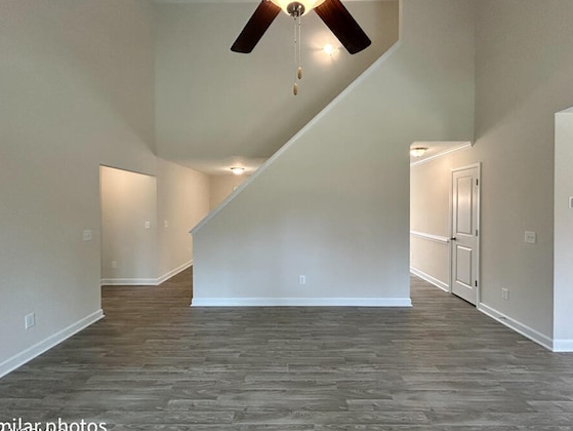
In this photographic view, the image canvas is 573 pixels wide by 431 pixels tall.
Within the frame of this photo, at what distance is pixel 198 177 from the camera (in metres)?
7.46

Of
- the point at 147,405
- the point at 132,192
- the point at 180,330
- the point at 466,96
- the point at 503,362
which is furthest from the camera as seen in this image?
the point at 132,192

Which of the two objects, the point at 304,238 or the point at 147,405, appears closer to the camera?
the point at 147,405

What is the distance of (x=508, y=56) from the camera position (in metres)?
3.42

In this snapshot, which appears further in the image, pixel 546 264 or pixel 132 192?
pixel 132 192

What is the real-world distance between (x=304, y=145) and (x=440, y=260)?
3175 millimetres

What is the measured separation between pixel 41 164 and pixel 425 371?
13.2ft

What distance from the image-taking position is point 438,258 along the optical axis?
5326mm

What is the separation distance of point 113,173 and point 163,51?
2.33m

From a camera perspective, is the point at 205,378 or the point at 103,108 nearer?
the point at 205,378

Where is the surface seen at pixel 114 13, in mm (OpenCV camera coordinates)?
(-2358, -2760, 4064)

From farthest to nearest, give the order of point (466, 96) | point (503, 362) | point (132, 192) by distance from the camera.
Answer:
point (132, 192) → point (466, 96) → point (503, 362)

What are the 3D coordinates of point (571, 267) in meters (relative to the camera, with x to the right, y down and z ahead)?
(2.80, 0.51, 2.93)

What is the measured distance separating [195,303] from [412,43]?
477 cm

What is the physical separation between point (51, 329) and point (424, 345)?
380cm

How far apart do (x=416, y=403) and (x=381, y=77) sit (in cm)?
382

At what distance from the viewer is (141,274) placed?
5.46m

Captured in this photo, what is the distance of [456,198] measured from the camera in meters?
4.64

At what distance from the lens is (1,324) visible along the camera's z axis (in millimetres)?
2552

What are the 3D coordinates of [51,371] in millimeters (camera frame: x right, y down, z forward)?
(-2012, 1337, 2615)

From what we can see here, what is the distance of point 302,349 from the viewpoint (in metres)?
3.00

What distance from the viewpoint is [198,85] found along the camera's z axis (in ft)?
17.2

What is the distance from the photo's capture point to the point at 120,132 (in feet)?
14.0
